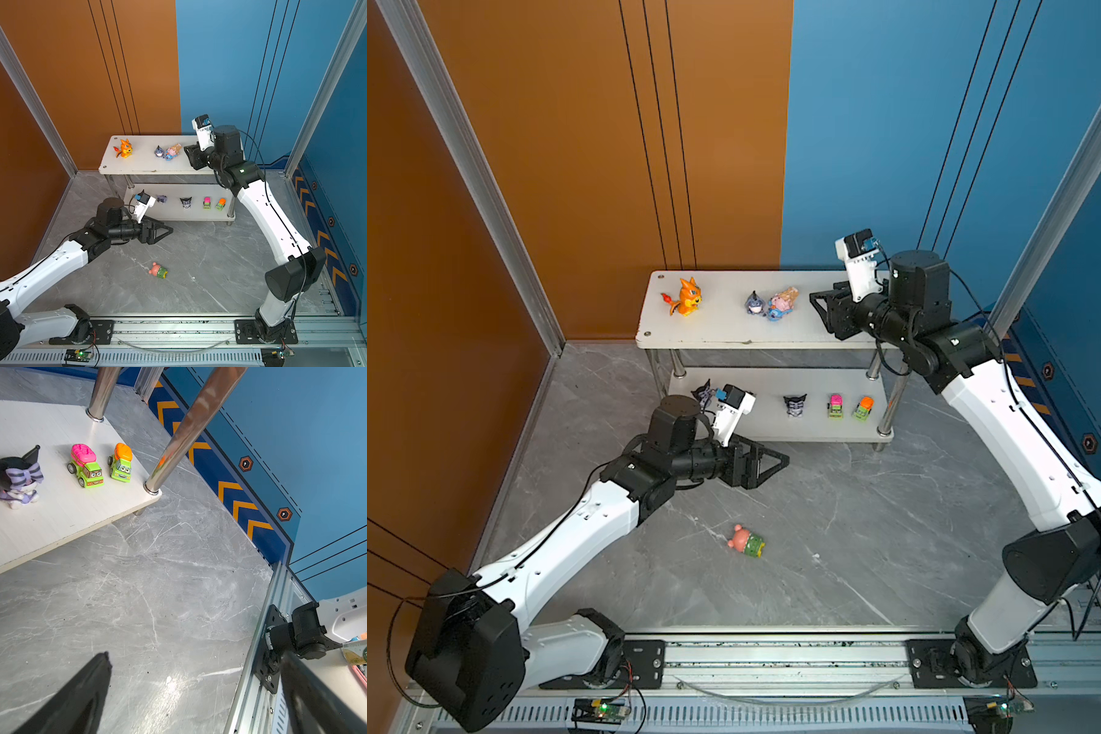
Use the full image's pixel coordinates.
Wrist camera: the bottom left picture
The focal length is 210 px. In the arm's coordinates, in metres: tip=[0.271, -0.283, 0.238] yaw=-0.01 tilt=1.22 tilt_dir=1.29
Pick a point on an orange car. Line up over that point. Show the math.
Orange car: at (121, 461)
Where the gripper would land: (76, 699)
Gap right in the picture: about -0.049 m (measured parallel to the ground, though from here the point appears right of the landing spot)
Gap up in the picture: about 0.275 m
Picture right, in the arm's axes = (cos(yaw), sin(yaw)) = (cos(-0.01), sin(-0.01)) = (1.000, -0.010)
Picture up, in the arm's axes = (-sin(yaw), cos(yaw)) = (0.010, 1.000)
Move = gap right * picture right + gap up * picture up = -0.049 * (1.000, -0.010) + 0.275 * (0.010, 1.000) = (-0.046, 0.275) m
New position = tip + move = (0.271, -0.283) + (-0.046, 0.275) = (0.225, -0.008) m
Distance to move = sqrt((-0.046)^2 + 0.275^2) = 0.279 m
Lined up to begin with (within 0.02 m)? 0.279 >= 0.02, so no
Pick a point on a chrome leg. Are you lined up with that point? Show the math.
Chrome leg: at (182, 430)
Where the gripper would land: (76, 699)
Gap right in the picture: about 0.005 m
Gap up in the picture: about 0.284 m
Picture right, in the arm's axes = (cos(yaw), sin(yaw)) = (cos(-0.01), sin(-0.01)) = (1.000, -0.010)
Picture up, in the arm's axes = (-sin(yaw), cos(yaw)) = (0.010, 1.000)
Move = gap right * picture right + gap up * picture up = 0.005 * (1.000, -0.010) + 0.284 * (0.010, 1.000) = (0.008, 0.284) m
New position = tip + move = (0.271, -0.283) + (0.008, 0.284) = (0.279, 0.001) m
Distance to move = sqrt(0.008^2 + 0.284^2) = 0.284 m
Lined up (within 0.02 m)? 0.284 >= 0.02, so no
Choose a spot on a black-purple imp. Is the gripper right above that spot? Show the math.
Black-purple imp: at (16, 478)
Where the gripper would land: (76, 699)
Gap right in the picture: about -0.129 m
Gap up in the picture: about 0.151 m
Picture right, in the arm's axes = (cos(yaw), sin(yaw)) = (cos(-0.01), sin(-0.01)) = (1.000, -0.010)
Picture up, in the arm's axes = (-sin(yaw), cos(yaw)) = (0.010, 1.000)
Move = gap right * picture right + gap up * picture up = -0.129 * (1.000, -0.010) + 0.151 * (0.010, 1.000) = (-0.127, 0.152) m
New position = tip + move = (0.271, -0.283) + (-0.127, 0.152) = (0.144, -0.131) m
Distance to move = sqrt((-0.127)^2 + 0.152^2) = 0.198 m
Lined up (within 0.02 m)? 0.198 >= 0.02, so no
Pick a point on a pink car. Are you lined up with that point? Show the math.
Pink car: at (85, 465)
Where the gripper would land: (76, 699)
Gap right in the picture: about -0.086 m (measured parallel to the ground, though from here the point appears right of the landing spot)
Gap up in the picture: about 0.232 m
Picture right, in the arm's axes = (cos(yaw), sin(yaw)) = (cos(-0.01), sin(-0.01)) = (1.000, -0.010)
Picture up, in the arm's axes = (-sin(yaw), cos(yaw)) = (0.010, 1.000)
Move = gap right * picture right + gap up * picture up = -0.086 * (1.000, -0.010) + 0.232 * (0.010, 1.000) = (-0.084, 0.233) m
New position = tip + move = (0.271, -0.283) + (-0.084, 0.233) = (0.187, -0.050) m
Distance to move = sqrt((-0.084)^2 + 0.233^2) = 0.248 m
Lined up (within 0.02 m)? 0.248 >= 0.02, so no
